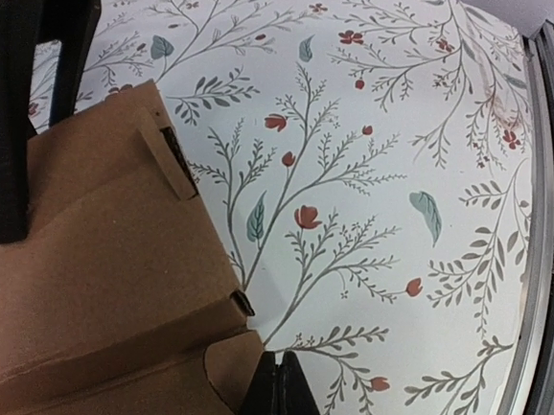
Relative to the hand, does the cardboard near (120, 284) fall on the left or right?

Left

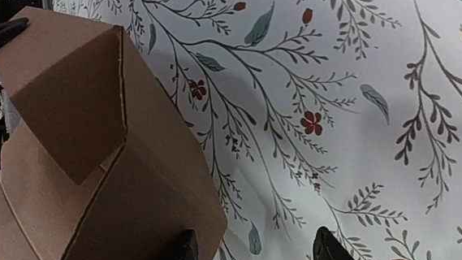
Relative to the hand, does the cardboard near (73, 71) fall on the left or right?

Left

